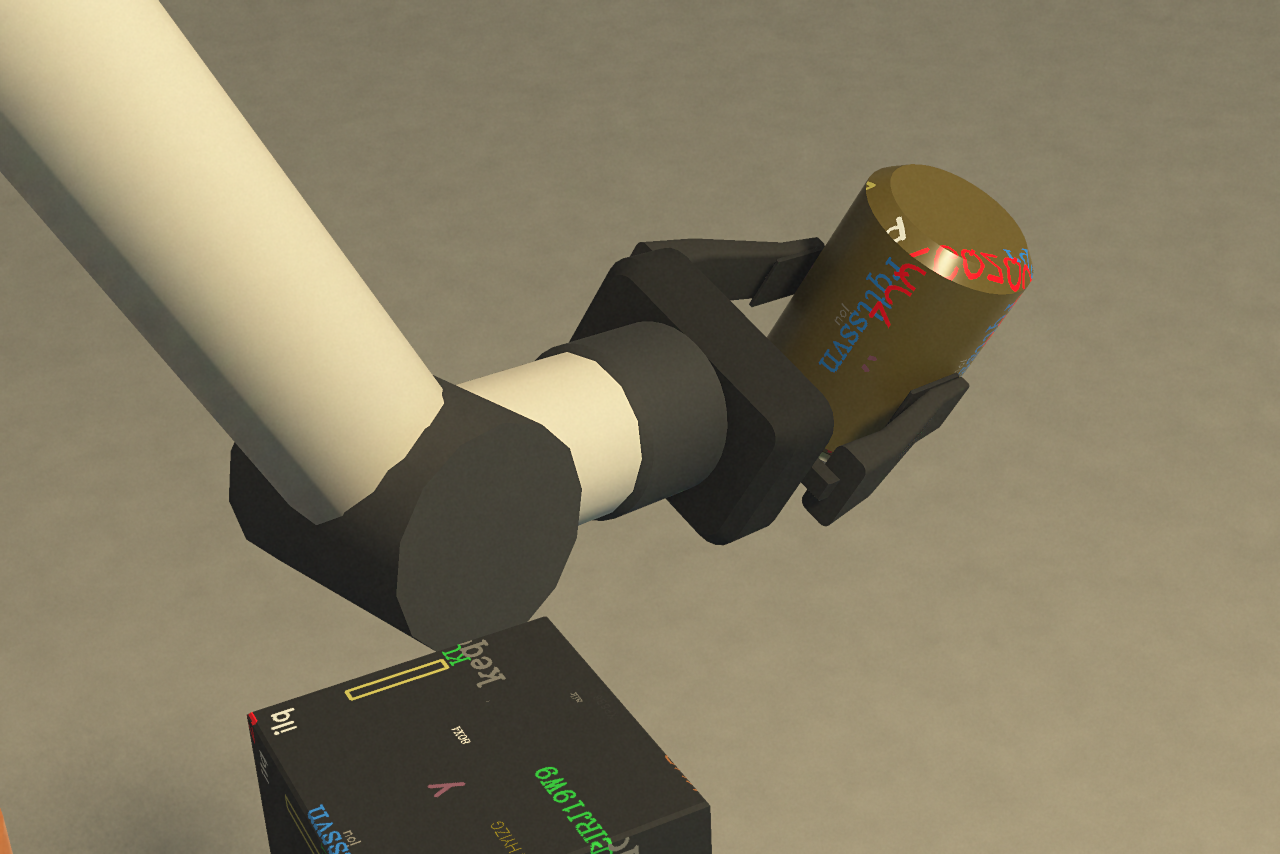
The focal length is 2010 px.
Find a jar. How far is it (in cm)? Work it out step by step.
Location: (902, 294)
Edges: (814, 262), (964, 371)
Size in the image = √((964 − 814)² + (371 − 262)²) = 185 px
Physical size ≈ 6.4 cm
Depth = focal length × physical size ÷ size in the image = 2010 × 6.4 ÷ 185 = 69.5 cm
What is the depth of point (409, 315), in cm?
245.2
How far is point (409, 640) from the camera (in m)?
1.856
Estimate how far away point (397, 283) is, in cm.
253.4
